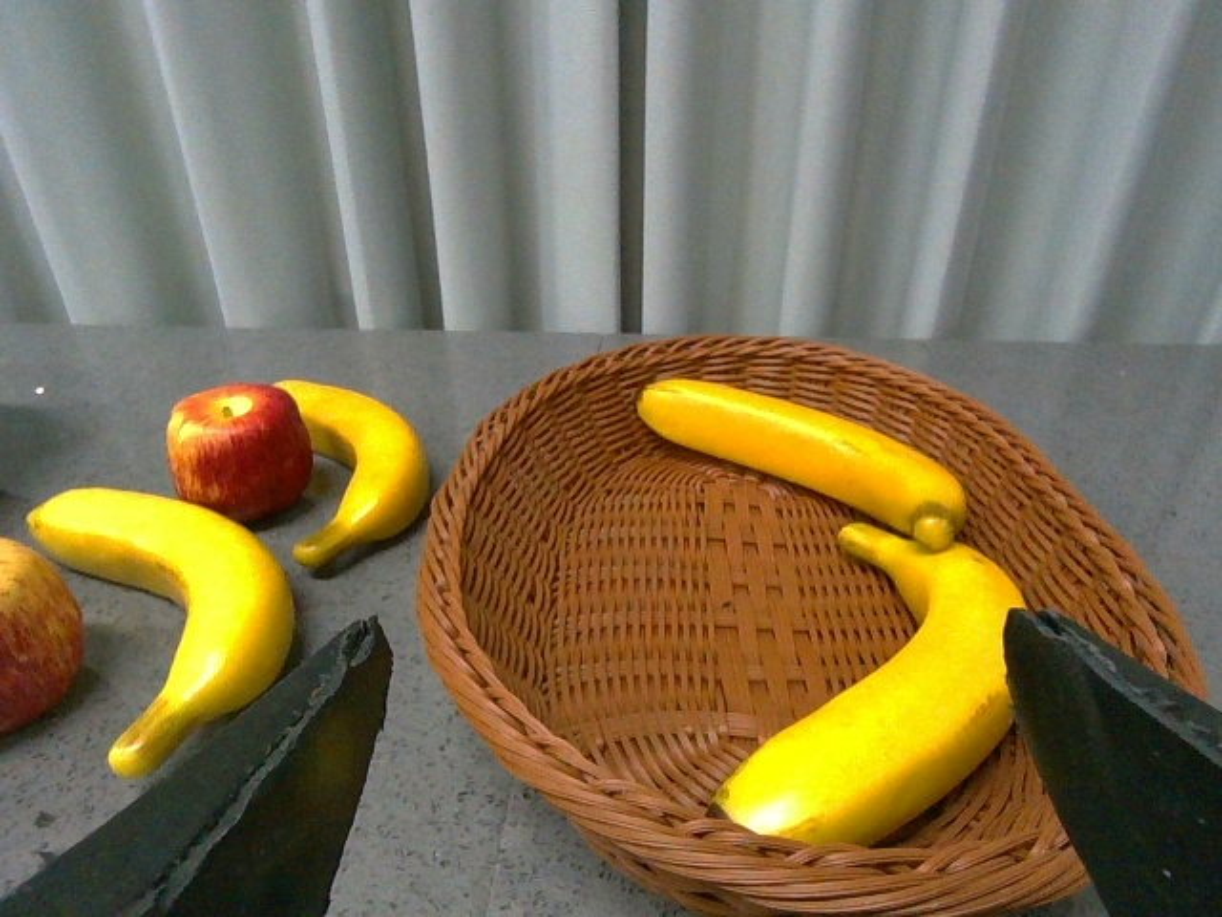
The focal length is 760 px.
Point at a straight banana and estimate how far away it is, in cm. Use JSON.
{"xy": [800, 451], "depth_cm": 37.6}
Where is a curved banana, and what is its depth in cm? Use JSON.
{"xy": [898, 707], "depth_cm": 23.3}
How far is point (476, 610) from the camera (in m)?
0.263
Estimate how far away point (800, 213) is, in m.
0.591
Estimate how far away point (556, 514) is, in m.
0.362
